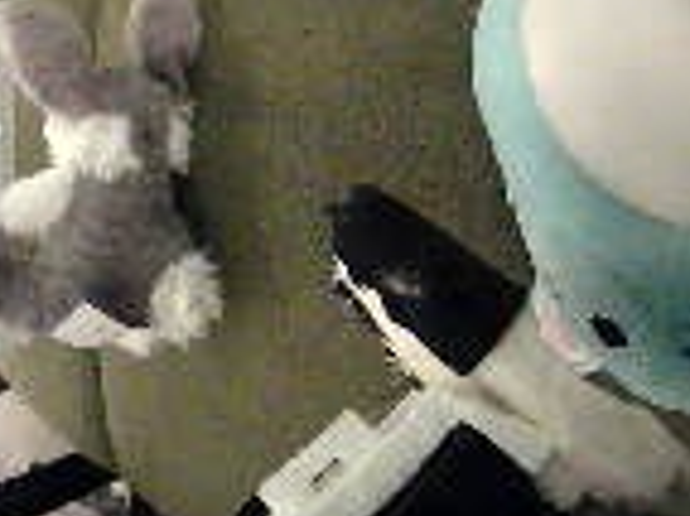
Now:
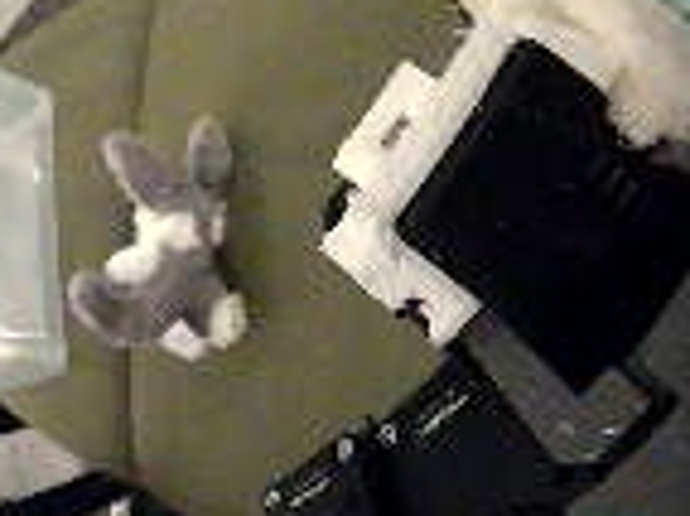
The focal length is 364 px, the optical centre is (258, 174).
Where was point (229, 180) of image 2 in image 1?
[194, 66]
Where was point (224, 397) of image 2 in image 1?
[199, 403]
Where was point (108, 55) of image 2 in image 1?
out of view
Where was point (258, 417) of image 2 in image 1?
[246, 438]
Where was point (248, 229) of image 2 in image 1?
[227, 142]
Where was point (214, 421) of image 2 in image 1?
[189, 431]
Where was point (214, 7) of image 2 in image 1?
out of view
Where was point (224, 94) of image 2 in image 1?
out of view
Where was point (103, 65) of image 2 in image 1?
out of view
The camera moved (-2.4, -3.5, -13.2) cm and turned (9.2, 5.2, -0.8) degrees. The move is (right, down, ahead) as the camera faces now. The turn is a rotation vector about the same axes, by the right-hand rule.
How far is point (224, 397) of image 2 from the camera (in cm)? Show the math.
Same point in image 1: (199, 403)
Lens distortion: too large to triangulate
Depth by eye ~ 30.7 cm
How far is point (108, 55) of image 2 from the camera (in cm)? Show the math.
Same point in image 1: out of view, so can't triangulate
Depth by eye ~ 49.1 cm
